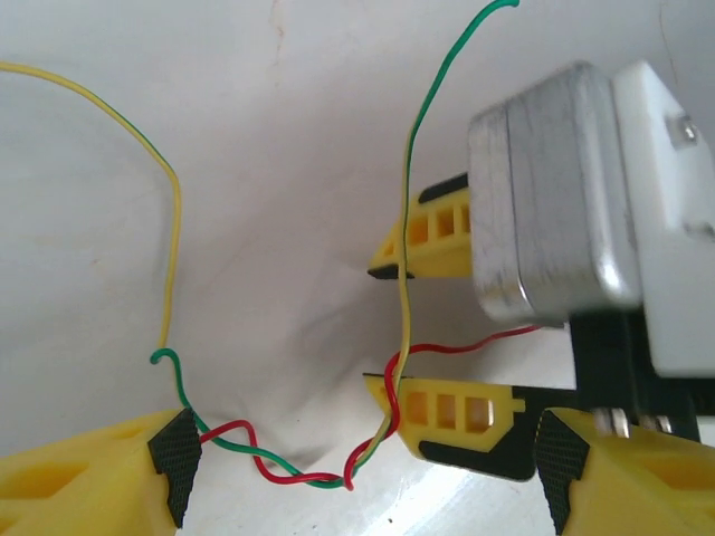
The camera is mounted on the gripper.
What depth would a depth sensor at the camera report for the spot at 17,459 in millimetres? Answer: 70 mm
Where along the depth axis is the spot at 380,31, counting from the camera in millimetres? Answer: 240 mm
Can you tell how far the spot at 523,306 is from the camera in millimetres? Answer: 74 mm
